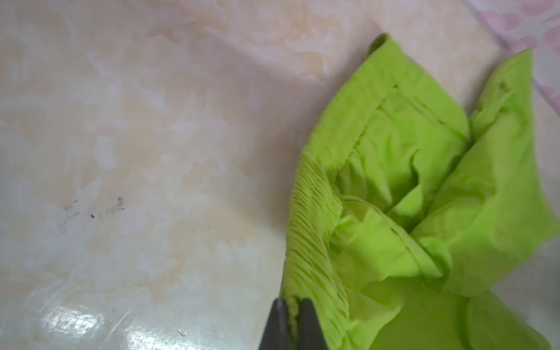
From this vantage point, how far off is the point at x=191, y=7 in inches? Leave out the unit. 10
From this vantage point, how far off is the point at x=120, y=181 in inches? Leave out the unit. 9
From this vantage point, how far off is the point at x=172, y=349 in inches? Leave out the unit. 10
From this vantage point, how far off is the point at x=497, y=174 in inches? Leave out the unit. 12
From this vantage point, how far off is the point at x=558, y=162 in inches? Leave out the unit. 18
